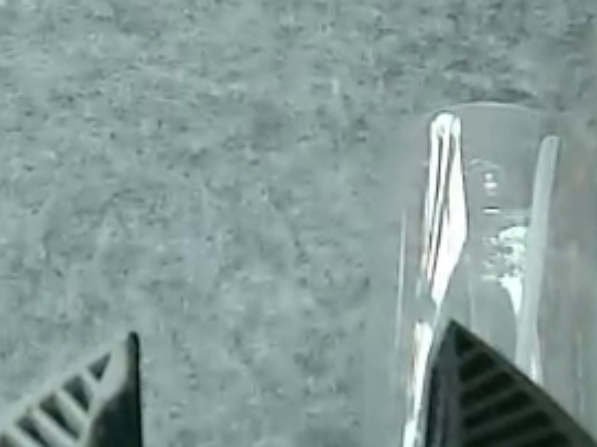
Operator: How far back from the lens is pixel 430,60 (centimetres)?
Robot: Close to 23.4 centimetres.
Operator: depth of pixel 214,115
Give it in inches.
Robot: Roughly 8.7 inches.
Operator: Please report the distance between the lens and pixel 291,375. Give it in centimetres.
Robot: Estimated at 19.5 centimetres.
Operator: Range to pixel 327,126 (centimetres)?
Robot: 22.2 centimetres, roughly.
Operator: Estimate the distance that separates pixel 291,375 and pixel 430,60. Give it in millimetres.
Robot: Just about 85 millimetres.
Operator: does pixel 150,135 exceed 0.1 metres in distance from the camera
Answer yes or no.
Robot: Yes
